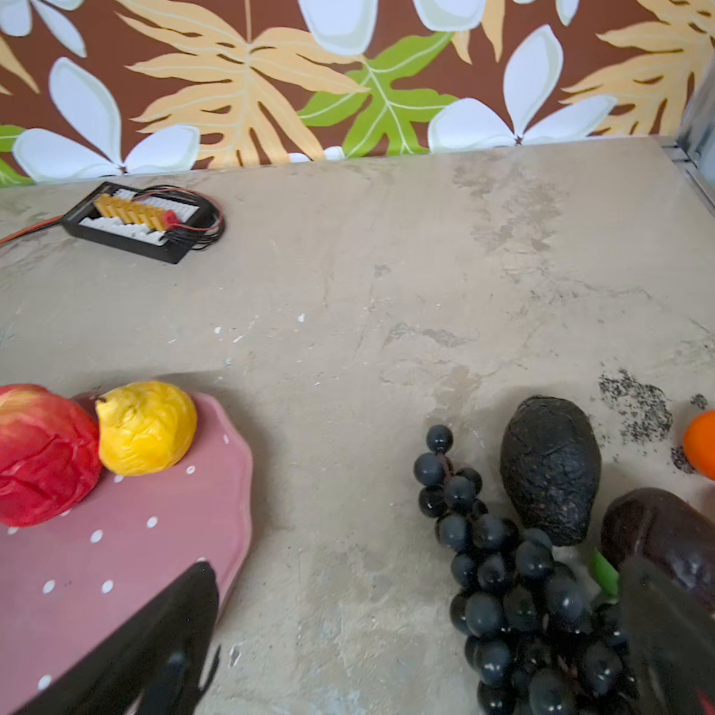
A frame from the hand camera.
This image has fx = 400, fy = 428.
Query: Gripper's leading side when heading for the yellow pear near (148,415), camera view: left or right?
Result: Left
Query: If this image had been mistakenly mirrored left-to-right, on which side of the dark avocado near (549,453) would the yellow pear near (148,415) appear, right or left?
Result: Right
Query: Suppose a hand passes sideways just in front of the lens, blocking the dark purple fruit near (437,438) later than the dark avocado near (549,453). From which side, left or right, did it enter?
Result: Right
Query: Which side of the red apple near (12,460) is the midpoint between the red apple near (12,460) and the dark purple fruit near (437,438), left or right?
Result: Right
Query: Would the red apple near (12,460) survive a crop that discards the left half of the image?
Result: No
